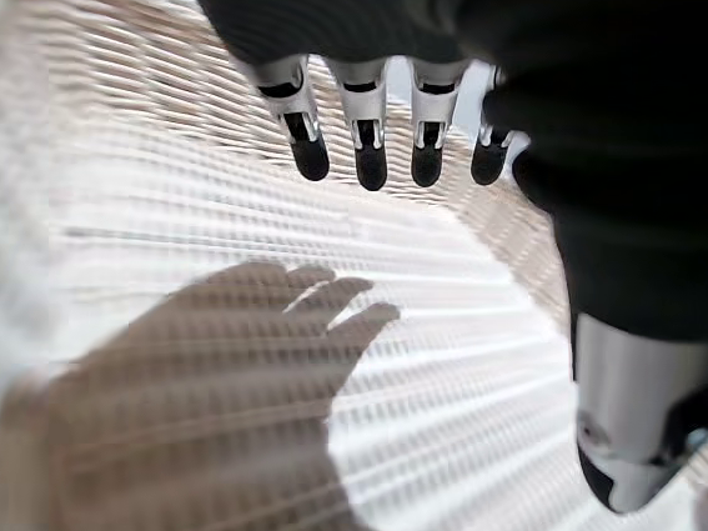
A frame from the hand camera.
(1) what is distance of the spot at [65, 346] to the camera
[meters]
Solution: 0.116 meters
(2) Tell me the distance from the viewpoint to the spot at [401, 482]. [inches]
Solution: 5.5 inches
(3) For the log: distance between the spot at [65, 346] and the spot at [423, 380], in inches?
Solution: 5.4 inches
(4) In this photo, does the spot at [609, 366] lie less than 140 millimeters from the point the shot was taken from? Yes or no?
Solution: yes
